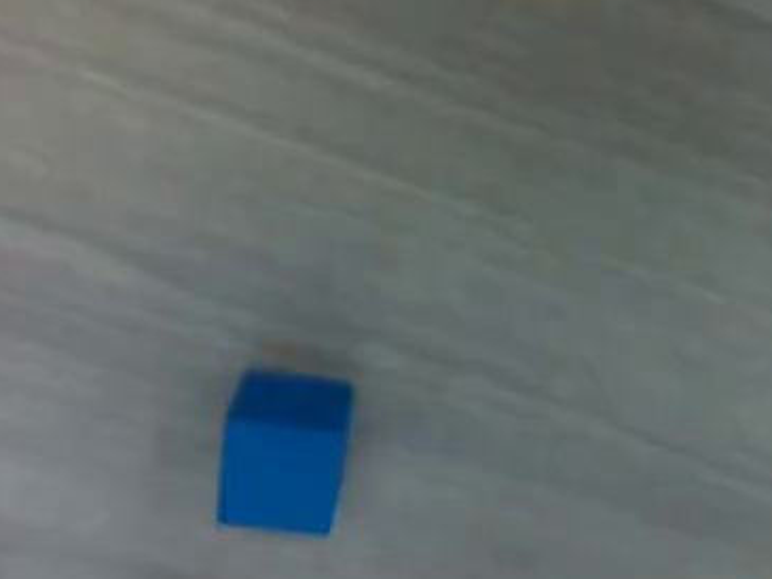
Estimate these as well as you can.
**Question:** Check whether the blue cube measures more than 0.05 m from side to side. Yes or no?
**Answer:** no

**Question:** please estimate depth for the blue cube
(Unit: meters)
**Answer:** 0.275 m

